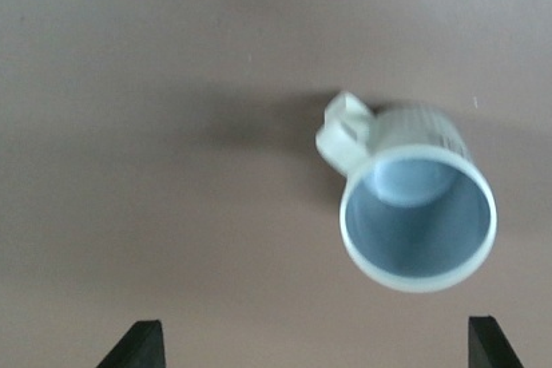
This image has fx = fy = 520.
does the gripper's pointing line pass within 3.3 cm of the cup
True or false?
false
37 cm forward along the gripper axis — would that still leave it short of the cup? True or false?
false
